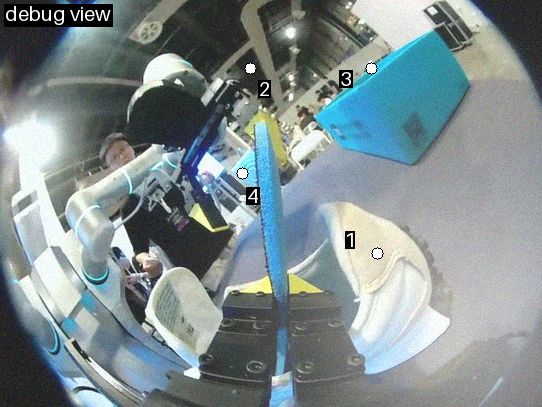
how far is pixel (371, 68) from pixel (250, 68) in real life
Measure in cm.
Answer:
About 683.4 centimeters.
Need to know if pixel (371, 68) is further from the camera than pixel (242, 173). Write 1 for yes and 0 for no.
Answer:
0
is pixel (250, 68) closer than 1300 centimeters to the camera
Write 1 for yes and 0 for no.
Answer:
1
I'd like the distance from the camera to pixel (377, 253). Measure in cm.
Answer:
About 6.5 centimeters.
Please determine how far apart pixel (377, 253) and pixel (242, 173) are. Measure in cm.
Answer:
About 329.1 centimeters.
